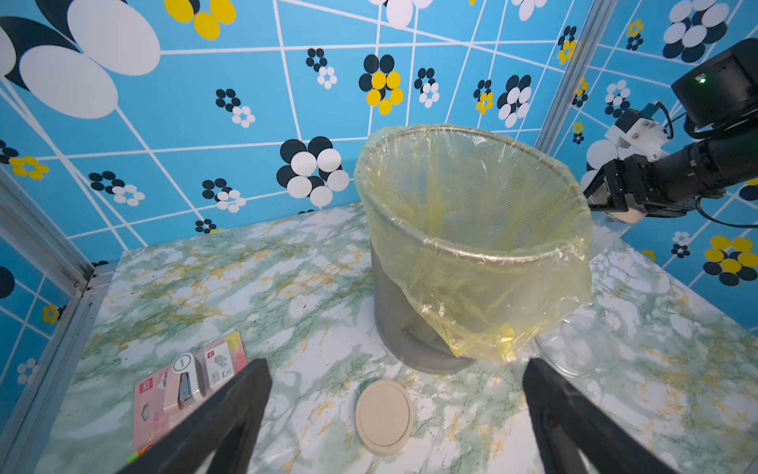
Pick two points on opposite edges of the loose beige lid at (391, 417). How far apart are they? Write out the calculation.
Actual size: about 8.0 cm
Endpoints: (355, 417), (413, 417)
Size in the image = 413 - 355 = 58 px
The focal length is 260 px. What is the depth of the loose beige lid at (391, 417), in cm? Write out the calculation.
Depth = focal length * actual size / size in the image = 260 * 8.0 / 58 = 35.9 cm
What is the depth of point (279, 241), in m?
0.59
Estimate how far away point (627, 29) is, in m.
0.64
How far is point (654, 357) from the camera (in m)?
0.46
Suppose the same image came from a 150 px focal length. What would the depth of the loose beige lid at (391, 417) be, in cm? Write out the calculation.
Depth = focal length * actual size / size in the image = 150 * 8.0 / 58 = 20.7 cm
